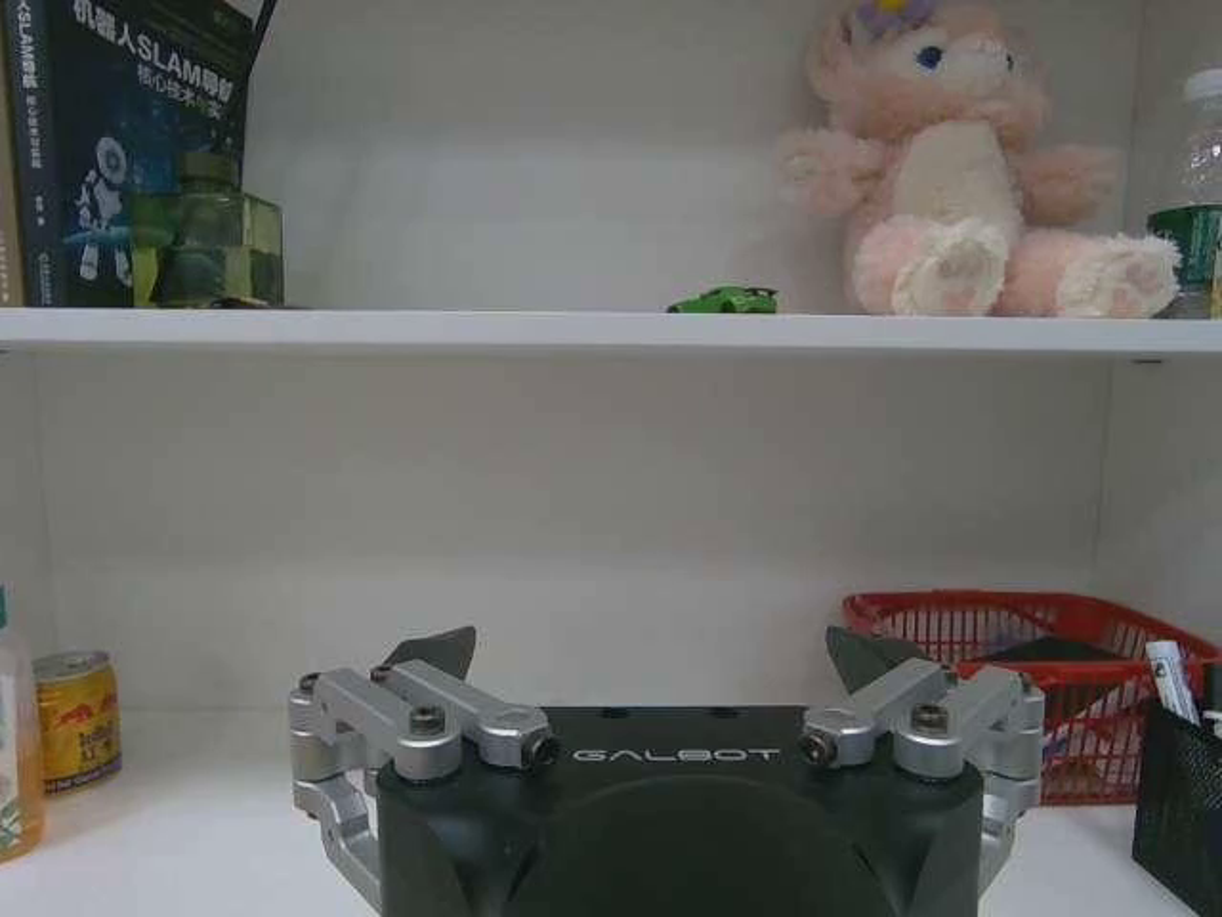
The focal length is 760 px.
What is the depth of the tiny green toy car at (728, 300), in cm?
51.5
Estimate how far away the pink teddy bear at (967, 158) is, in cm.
56.5
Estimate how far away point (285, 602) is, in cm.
68.8
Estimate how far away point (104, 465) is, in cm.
66.9
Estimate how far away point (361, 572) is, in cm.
68.6
